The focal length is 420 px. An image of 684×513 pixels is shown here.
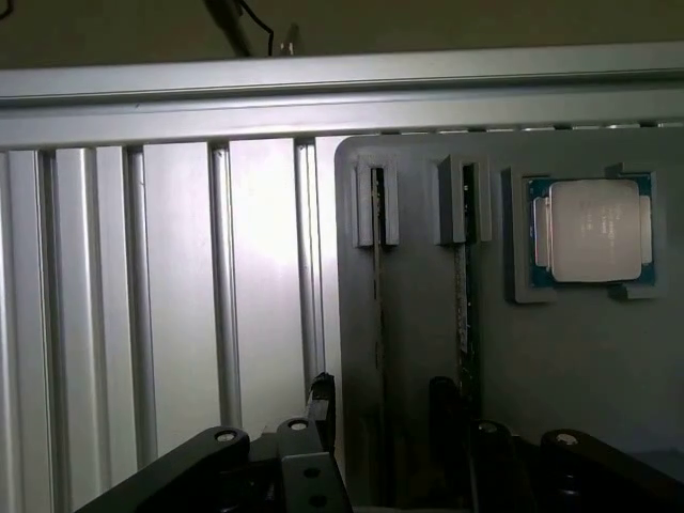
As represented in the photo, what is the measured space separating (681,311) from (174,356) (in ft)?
0.744

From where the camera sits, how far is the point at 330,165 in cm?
19.0

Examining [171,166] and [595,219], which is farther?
[171,166]

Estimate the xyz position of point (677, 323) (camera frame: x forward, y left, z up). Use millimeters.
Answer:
(184, -148, -27)

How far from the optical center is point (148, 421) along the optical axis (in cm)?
19.2

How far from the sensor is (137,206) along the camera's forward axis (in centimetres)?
19.3

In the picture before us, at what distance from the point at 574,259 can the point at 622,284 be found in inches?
1.04

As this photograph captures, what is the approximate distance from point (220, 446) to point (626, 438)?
0.181 m

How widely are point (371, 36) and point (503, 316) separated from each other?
39.42 inches

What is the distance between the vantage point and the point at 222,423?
191mm

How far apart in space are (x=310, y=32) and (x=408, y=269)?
999 millimetres

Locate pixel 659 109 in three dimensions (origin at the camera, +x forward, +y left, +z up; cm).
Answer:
(19.2, -14.7, 7.0)

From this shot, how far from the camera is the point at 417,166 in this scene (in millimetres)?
182

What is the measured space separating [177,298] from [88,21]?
1.204 metres

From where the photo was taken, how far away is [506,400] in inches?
7.16

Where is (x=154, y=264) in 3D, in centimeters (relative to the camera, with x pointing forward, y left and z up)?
(19.0, 8.5, -0.2)

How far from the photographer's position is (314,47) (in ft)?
3.296

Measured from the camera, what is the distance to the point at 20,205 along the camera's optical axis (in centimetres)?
19.0

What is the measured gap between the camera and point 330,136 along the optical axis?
0.193 metres

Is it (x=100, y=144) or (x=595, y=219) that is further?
(x=100, y=144)
